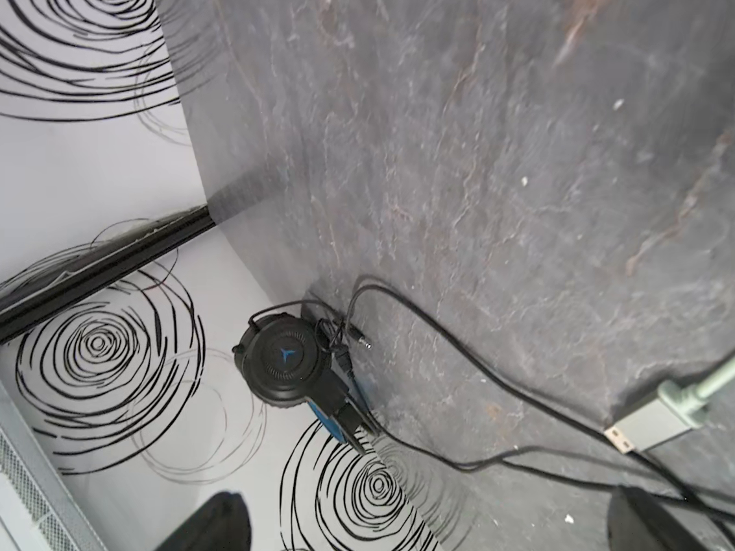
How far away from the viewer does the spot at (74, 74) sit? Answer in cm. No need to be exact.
Maybe 50 cm.
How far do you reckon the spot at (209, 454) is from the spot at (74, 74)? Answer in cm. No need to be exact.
Looks like 53 cm.
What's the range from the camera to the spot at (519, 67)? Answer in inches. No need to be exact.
Looks like 5 in.
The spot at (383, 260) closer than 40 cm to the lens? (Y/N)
Y.
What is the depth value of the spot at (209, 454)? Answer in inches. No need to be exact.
Its depth is about 29 in.
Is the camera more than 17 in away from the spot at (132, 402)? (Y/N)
Y.
